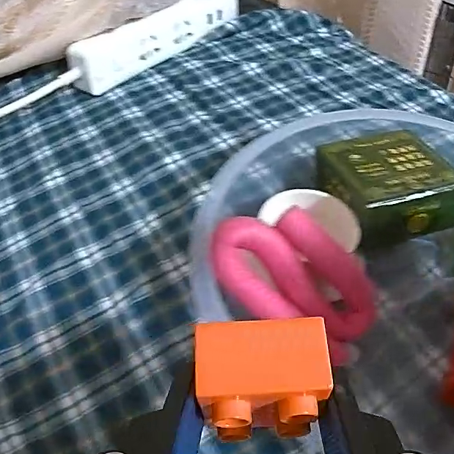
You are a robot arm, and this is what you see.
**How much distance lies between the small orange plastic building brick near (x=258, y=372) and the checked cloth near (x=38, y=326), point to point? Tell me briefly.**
About 156 mm.

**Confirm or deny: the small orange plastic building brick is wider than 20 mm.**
yes

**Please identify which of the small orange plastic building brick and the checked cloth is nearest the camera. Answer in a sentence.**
Pretty sure it's the small orange plastic building brick.

